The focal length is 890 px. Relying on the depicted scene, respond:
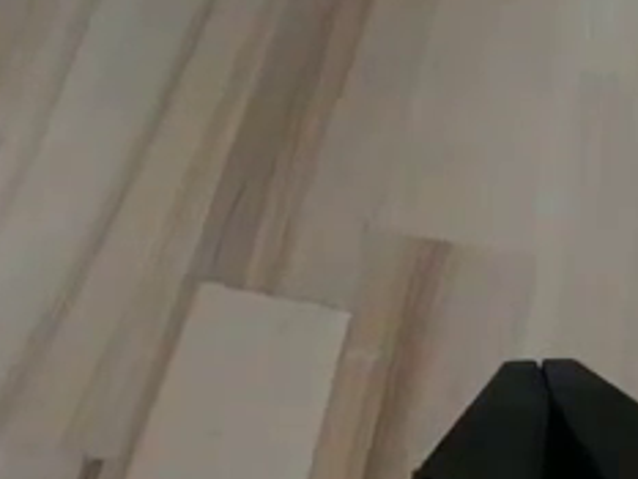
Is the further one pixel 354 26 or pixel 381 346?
pixel 354 26

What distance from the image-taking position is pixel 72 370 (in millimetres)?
238

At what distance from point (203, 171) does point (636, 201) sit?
0.12m

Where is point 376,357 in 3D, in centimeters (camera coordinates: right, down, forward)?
(1.6, 3.1, 23.1)

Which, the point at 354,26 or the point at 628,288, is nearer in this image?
the point at 628,288

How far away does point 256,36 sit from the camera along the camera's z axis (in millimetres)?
282

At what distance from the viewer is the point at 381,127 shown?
26.3 centimetres

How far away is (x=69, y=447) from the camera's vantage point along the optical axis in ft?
0.75

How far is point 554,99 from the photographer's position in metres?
0.26

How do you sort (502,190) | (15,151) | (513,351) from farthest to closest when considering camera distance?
(15,151)
(502,190)
(513,351)

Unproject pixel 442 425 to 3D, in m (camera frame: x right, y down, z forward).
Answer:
(0.032, 0.047, 0.221)

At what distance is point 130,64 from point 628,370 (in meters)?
0.17

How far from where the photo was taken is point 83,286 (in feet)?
0.82

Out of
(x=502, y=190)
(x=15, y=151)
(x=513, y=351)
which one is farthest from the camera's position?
(x=15, y=151)

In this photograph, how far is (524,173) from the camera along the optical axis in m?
0.25

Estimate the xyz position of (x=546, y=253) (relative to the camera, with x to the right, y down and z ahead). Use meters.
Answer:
(0.063, 0.004, 0.240)

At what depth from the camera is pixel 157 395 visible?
23.2 centimetres

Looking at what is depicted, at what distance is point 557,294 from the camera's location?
0.23 metres

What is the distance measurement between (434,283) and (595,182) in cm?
5.7

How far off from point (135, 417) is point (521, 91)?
144 millimetres

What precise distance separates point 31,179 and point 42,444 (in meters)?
0.08

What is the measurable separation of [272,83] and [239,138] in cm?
2.1

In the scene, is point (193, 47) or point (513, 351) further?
point (193, 47)
